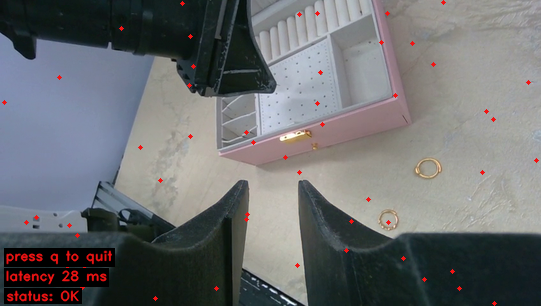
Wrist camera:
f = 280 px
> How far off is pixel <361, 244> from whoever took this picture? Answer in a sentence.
Pixel <361, 244> is at a depth of 0.07 m.
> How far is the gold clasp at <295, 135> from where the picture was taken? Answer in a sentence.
Measured from the camera, the gold clasp at <295, 135> is 0.31 m away.
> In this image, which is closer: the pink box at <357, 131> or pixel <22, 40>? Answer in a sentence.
From the camera's viewpoint, the closer of the pink box at <357, 131> and pixel <22, 40> is pixel <22, 40>.
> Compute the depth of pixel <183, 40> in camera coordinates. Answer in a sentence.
As far as I can tell, pixel <183, 40> is 0.21 m from the camera.
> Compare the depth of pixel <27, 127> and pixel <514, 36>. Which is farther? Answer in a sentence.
Checking pixel <27, 127> against pixel <514, 36>, the farther from the camera turns out to be pixel <27, 127>.
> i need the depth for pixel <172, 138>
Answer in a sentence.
Measured from the camera, pixel <172, 138> is 0.58 m away.
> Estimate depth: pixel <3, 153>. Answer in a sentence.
Along the camera's viewing axis, pixel <3, 153> is 0.56 m out.
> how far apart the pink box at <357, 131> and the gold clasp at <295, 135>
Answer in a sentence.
The segment joining the pink box at <357, 131> and the gold clasp at <295, 135> has a length of 0.07 m.
